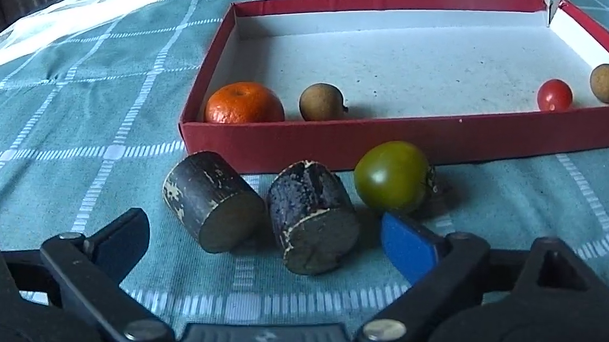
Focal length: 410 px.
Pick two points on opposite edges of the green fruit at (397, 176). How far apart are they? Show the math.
Actual span ≈ 3.3 cm
Opposite edges: (353, 176), (427, 176)
Apparent span = 427 − 353 = 74 px
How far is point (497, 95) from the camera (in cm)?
24.7
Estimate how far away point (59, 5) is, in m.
0.603
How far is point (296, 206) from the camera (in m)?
0.150
